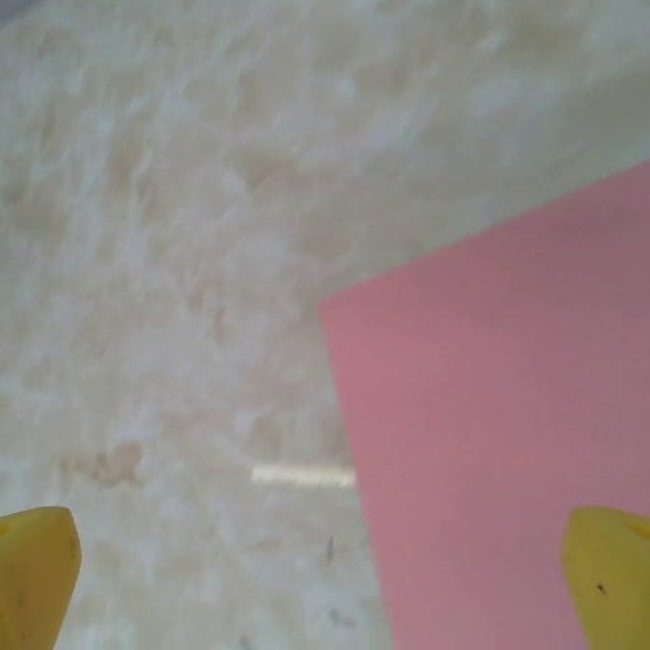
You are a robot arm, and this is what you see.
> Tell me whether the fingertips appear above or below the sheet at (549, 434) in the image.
below
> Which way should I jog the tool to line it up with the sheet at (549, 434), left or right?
right
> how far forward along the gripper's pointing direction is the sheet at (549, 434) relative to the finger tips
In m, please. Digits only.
0.102
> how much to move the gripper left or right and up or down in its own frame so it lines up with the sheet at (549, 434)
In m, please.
0.091 to the right; 0.056 down
